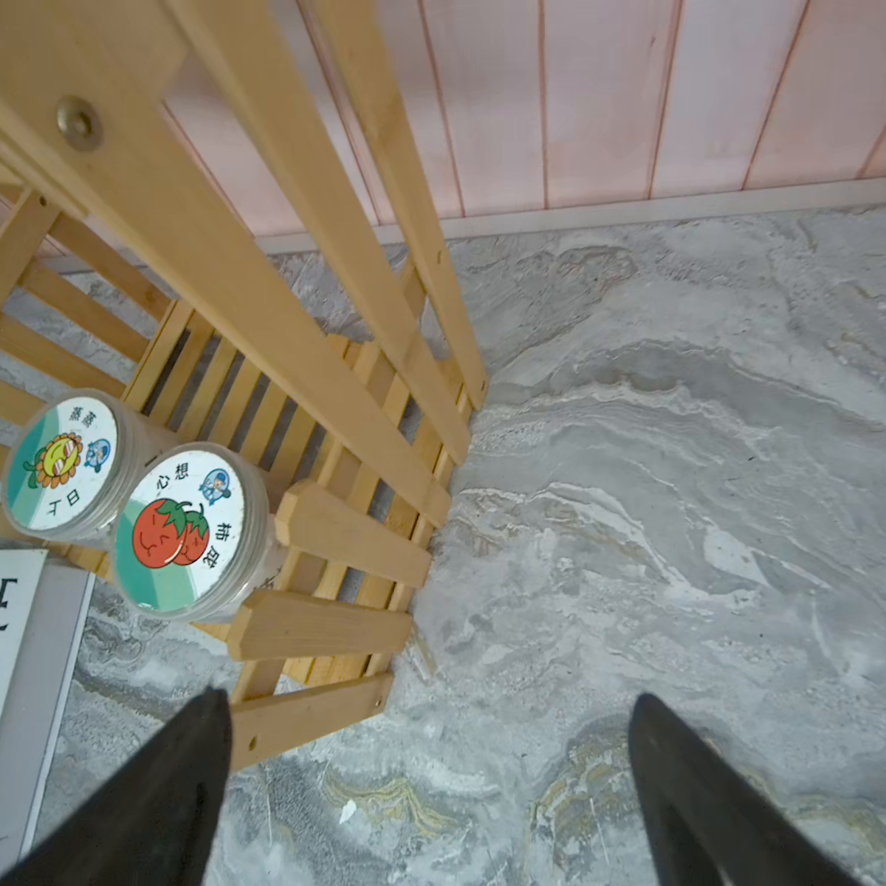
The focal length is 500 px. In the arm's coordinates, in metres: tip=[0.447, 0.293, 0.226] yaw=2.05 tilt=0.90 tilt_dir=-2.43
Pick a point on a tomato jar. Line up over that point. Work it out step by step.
Tomato jar: pixel (198, 548)
Where the gripper would land: (531, 686)
Offset right in the image ≈ -0.142 m
Offset up in the image ≈ 0.056 m
Image right, in the arm's axes = (cos(yaw), sin(yaw)) = (cos(2.05), sin(2.05)) = (-0.461, 0.887)
Image up, in the arm's axes = (-sin(yaw), cos(yaw)) = (-0.887, -0.461)
Move = offset right × image right + offset up × image up = -0.142 × (-0.461, 0.887) + 0.056 × (-0.887, -0.461) = (0.016, -0.152) m
Target = tip + move = (0.447, 0.293) + (0.016, -0.152) = (0.463, 0.141) m
Length of the move = √(0.016² + (-0.152)²) = 0.153 m
Lined up to begin with (within 0.02 m)? 0.153 ≥ 0.02, so no
